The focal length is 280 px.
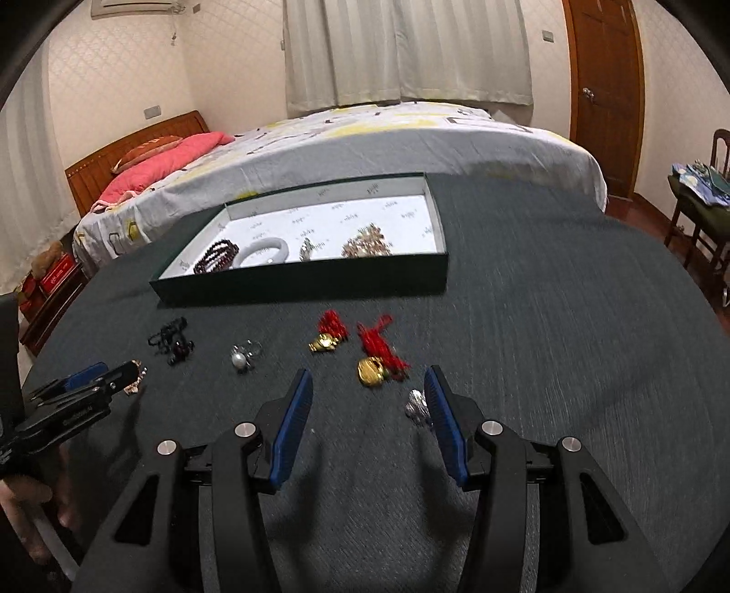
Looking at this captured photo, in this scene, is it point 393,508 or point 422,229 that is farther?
point 422,229

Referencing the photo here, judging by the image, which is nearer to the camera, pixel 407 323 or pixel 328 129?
pixel 407 323

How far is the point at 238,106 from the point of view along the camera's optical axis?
1.599 metres

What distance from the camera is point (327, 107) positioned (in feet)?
5.115

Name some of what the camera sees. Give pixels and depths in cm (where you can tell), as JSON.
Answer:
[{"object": "shallow green box", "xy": [302, 284], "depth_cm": 23.7}, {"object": "pearl ring", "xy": [243, 356]}, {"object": "dark red bead bracelet", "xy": [216, 257]}, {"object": "small silver trinket", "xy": [417, 406], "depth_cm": 14.9}, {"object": "white bangle", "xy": [264, 251]}]

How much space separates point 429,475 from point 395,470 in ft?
0.062

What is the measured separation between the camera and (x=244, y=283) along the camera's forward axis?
24.1cm

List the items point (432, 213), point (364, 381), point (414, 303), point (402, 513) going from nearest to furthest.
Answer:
point (402, 513) → point (364, 381) → point (414, 303) → point (432, 213)

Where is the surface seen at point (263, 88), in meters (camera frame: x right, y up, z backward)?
(-0.781, 1.617, -1.500)

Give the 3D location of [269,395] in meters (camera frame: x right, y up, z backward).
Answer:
(-0.068, -0.061, -0.176)

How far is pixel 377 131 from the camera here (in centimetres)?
49.4

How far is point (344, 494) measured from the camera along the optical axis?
124mm

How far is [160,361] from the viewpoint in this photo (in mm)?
210

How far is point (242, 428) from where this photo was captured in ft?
0.245

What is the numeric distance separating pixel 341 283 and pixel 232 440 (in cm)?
17.5

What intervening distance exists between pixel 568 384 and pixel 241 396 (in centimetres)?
22.5

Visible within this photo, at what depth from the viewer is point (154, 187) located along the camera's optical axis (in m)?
0.779

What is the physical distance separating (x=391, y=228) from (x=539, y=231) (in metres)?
0.178
